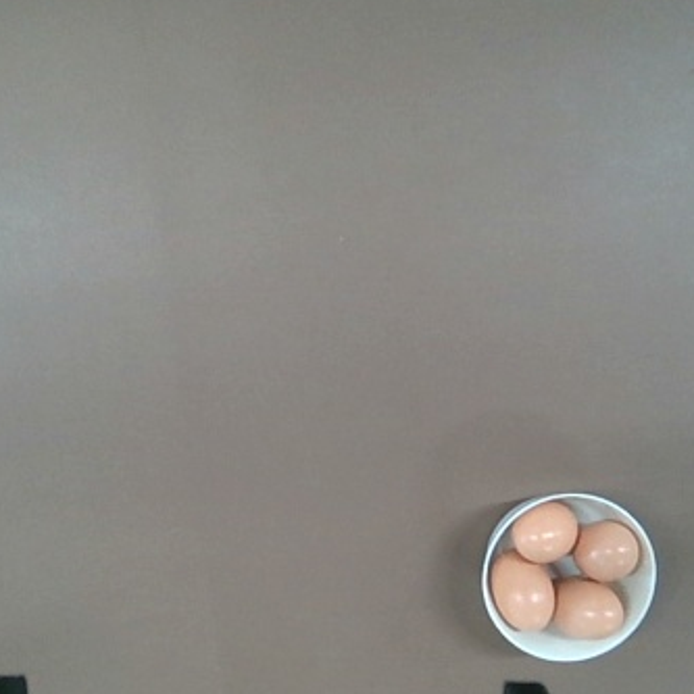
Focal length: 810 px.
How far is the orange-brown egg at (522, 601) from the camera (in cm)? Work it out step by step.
Physical span ≈ 4.9 cm
Edge pixels: (522, 557), (522, 630)
Span in the image = 630 - 557 = 73 px
Depth = focal length · physical span / span in the image = 810 · 4.9 / 73 = 54.4 cm
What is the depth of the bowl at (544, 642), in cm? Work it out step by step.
Physical span ≈ 11.3 cm
Edge pixels: (568, 494), (568, 661)
Span in the image = 661 - 494 = 167 px
Depth = focal length · physical span / span in the image = 810 · 11.3 / 167 = 54.8 cm
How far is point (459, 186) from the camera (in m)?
0.56
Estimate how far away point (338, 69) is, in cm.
54.8
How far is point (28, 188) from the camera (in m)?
0.56
